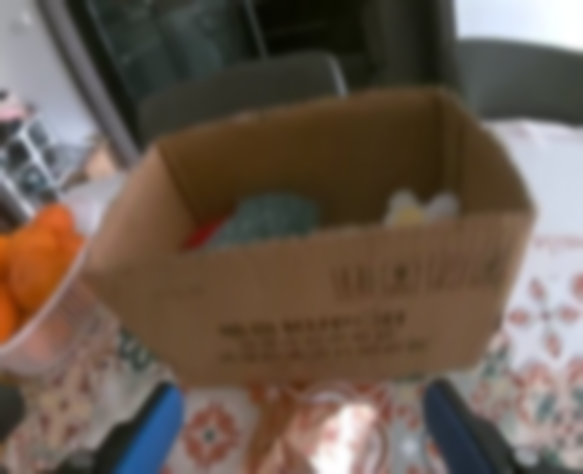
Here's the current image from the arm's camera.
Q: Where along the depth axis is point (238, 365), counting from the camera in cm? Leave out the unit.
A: 22.9
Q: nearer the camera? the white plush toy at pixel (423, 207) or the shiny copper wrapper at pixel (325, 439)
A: shiny copper wrapper
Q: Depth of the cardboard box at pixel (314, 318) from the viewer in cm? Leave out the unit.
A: 18.0
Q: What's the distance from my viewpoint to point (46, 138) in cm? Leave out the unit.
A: 147.5
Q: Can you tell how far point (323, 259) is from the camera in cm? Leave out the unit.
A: 14.8
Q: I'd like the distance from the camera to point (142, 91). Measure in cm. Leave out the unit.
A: 148.5
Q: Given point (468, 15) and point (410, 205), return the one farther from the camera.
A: point (468, 15)
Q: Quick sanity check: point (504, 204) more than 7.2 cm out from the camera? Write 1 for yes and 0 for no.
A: 1
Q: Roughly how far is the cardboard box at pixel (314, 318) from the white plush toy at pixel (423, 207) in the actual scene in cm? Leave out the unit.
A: 13.2
